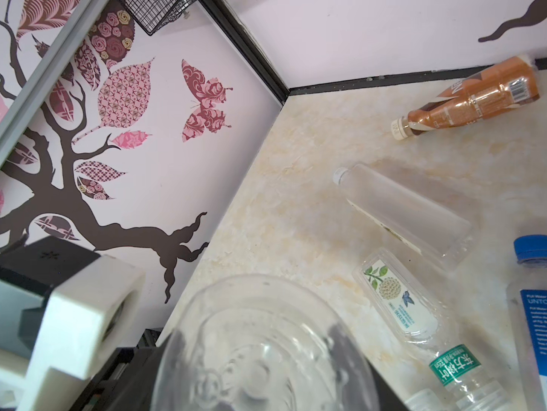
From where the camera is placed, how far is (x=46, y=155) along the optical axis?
451 millimetres

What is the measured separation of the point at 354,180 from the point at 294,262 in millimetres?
173

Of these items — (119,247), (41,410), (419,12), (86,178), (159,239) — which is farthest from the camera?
(159,239)

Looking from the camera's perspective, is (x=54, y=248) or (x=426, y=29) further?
(x=426, y=29)

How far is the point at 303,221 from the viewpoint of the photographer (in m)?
0.497

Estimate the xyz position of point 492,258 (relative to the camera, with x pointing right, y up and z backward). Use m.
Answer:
(0.248, -0.056, -0.311)

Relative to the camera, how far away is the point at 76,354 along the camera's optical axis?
82 millimetres

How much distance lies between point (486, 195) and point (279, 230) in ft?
1.051

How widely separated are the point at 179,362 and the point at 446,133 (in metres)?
0.460

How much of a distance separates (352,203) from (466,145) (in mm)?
173

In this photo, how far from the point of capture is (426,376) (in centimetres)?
30.3

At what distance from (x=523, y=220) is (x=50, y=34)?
74.7 cm

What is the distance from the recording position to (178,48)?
0.553 metres

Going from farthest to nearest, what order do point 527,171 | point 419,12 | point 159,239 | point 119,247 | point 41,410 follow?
1. point 159,239
2. point 119,247
3. point 419,12
4. point 527,171
5. point 41,410

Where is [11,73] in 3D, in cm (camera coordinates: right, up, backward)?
(-44.7, 21.2, -39.3)

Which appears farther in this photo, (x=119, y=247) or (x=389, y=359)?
(x=119, y=247)

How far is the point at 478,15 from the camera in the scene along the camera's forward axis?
0.383 metres

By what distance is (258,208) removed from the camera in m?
0.589

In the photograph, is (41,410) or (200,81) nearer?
(41,410)

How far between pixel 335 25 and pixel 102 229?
0.637 m

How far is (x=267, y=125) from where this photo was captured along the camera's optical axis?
0.765 m

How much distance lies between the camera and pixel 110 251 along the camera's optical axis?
565 millimetres

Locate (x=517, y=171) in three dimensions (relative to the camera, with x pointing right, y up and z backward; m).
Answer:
(0.296, 0.039, -0.331)
